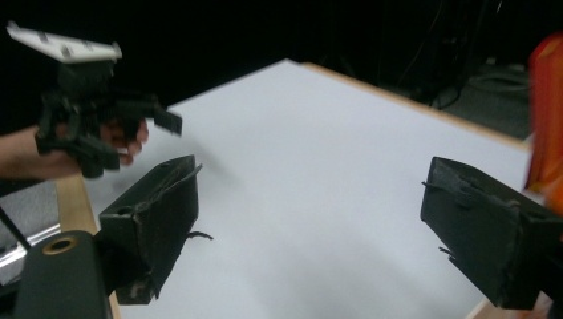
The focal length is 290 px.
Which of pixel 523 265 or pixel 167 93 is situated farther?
pixel 167 93

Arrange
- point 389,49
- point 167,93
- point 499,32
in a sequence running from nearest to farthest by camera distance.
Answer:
point 167,93 < point 389,49 < point 499,32

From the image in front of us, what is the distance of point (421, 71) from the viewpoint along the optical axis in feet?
5.020

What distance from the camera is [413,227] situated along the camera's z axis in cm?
31.2

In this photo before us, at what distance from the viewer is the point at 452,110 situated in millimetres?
1570

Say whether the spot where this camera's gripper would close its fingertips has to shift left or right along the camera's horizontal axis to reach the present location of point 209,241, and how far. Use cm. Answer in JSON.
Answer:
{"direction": "left", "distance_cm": 9.1}

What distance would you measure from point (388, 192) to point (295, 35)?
4.537ft

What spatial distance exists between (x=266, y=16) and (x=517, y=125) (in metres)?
1.338

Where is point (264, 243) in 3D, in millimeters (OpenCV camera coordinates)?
(-18, 94, 320)

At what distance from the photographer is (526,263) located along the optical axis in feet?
0.207

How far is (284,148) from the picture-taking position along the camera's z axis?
0.449 meters

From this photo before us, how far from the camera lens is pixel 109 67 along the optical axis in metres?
0.324

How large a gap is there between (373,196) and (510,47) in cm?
206.9

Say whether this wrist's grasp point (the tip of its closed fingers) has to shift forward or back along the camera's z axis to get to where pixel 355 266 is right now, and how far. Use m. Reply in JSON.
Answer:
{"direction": "forward", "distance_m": 0.174}

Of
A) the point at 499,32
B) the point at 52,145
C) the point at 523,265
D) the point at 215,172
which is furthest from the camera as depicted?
the point at 499,32

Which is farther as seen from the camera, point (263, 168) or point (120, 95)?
point (263, 168)

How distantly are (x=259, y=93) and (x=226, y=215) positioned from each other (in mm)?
321

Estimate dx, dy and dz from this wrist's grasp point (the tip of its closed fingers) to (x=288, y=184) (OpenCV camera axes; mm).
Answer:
(2, 27, 275)

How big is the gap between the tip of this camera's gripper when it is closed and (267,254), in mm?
220

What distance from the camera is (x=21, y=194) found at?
1.422m

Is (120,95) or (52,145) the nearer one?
(52,145)

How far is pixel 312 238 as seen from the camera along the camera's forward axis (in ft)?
1.041

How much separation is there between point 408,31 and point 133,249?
1614mm

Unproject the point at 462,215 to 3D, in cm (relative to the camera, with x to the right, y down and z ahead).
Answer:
(4.9, 1.5, 7.7)

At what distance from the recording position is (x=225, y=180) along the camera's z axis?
40.8cm

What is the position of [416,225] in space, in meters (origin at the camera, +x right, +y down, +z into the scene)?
(0.148, 0.072, 0.314)

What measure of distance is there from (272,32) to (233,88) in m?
0.946
